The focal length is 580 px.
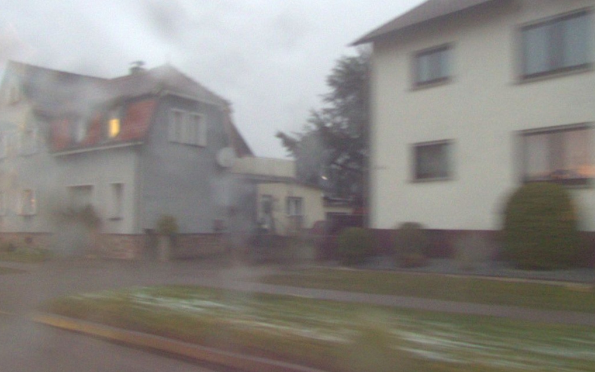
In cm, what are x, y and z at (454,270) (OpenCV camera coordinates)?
(373, 197, 1398)

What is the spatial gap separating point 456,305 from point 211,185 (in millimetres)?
16888

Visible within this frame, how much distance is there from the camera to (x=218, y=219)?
1028 inches

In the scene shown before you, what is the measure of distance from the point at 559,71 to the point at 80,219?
1853 cm

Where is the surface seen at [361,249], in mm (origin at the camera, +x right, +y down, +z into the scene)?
(1751, 1704, 16119)

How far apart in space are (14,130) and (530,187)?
2528 cm

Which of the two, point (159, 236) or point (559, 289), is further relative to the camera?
point (159, 236)

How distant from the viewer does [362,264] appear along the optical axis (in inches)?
640

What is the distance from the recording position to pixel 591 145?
1431 cm

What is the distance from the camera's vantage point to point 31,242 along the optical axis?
27.9 meters

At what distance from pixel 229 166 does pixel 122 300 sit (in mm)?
16642

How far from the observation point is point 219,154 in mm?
26138

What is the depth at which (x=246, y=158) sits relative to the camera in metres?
29.2

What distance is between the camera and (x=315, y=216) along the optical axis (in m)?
38.2

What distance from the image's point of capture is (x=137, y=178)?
22.8 meters

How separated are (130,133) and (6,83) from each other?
36.5 feet

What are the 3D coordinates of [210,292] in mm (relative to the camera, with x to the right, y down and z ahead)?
(-1741, 2049, 11461)

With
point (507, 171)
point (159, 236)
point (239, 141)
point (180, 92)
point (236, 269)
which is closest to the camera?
point (507, 171)

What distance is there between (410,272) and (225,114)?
14184 millimetres

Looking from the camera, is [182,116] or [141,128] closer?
[141,128]

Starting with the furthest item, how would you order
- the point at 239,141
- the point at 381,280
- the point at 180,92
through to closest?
1. the point at 239,141
2. the point at 180,92
3. the point at 381,280

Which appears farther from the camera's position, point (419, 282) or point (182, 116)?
point (182, 116)

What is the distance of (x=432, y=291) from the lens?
477 inches
